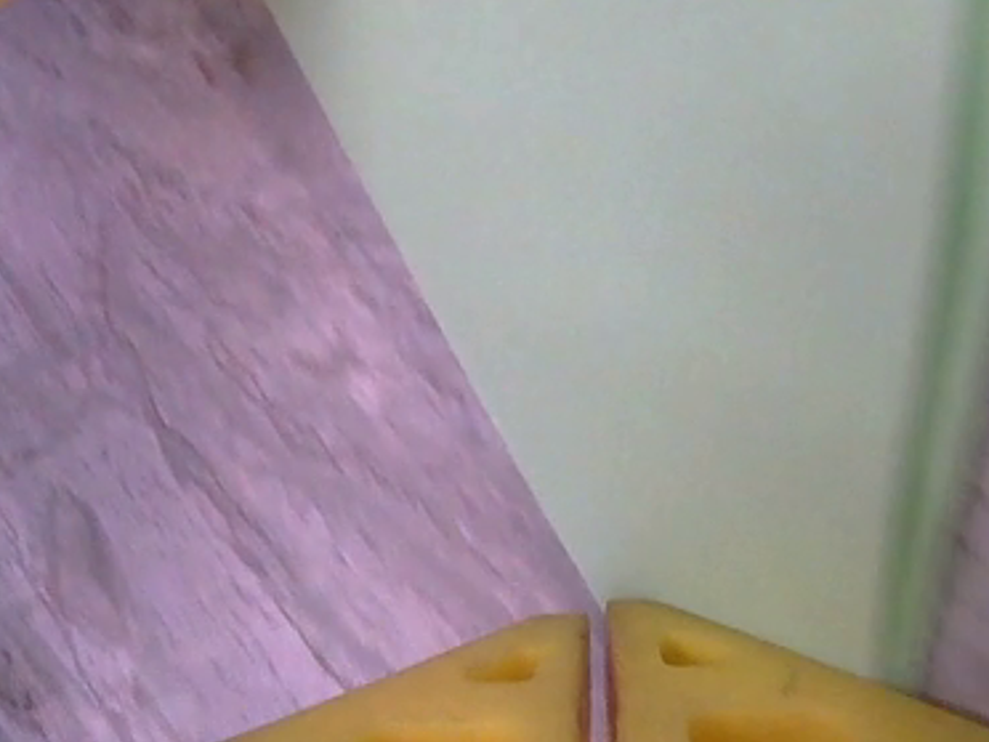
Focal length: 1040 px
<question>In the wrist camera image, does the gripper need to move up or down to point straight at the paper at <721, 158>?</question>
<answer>Up</answer>
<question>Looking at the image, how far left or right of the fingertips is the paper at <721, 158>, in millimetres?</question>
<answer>Right: 8 mm</answer>
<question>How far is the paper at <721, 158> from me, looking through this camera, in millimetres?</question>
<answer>Roughly 76 mm</answer>
